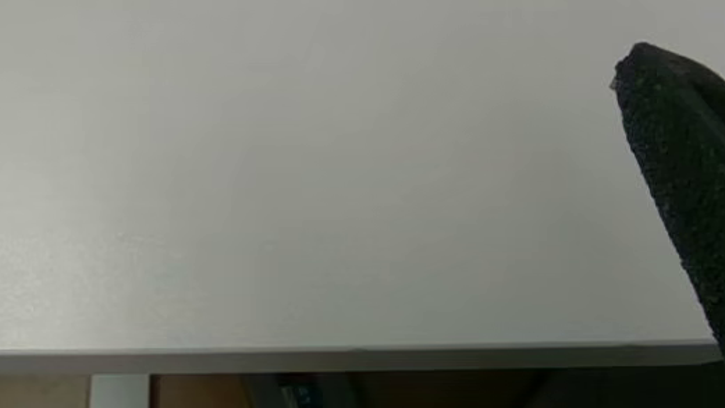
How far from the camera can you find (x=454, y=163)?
10.65 inches

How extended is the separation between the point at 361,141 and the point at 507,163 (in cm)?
4.2

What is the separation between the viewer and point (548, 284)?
0.255m

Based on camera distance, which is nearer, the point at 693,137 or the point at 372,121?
the point at 693,137

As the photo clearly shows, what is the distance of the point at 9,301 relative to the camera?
24.1 centimetres

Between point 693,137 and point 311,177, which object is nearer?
point 693,137

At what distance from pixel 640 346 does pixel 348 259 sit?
0.252ft

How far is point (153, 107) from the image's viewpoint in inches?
10.73

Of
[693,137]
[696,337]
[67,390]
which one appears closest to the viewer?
[693,137]

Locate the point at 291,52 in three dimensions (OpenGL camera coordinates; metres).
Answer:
(-0.023, 0.048, -0.285)

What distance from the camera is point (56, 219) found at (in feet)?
0.832

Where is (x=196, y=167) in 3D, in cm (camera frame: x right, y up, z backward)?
(-5.0, 1.1, -26.4)

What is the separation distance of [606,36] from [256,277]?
13.5 centimetres

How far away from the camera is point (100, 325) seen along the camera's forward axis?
0.240 m

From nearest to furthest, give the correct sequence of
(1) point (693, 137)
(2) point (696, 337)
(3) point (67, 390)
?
(1) point (693, 137) < (2) point (696, 337) < (3) point (67, 390)

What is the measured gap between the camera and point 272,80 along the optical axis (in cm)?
28.0

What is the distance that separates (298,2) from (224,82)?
40 millimetres

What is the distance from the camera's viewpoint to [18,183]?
0.258 metres

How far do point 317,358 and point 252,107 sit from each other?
79 mm

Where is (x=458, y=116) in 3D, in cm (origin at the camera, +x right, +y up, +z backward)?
(2.8, 2.7, -27.8)

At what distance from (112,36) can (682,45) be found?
0.590ft

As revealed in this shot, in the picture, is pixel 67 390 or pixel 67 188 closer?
pixel 67 188

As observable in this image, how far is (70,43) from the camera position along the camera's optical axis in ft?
0.924
